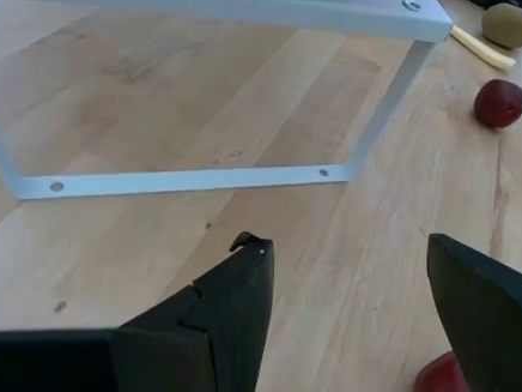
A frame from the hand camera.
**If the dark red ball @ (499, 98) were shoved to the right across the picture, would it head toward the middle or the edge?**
the edge

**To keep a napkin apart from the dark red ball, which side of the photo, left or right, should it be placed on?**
left

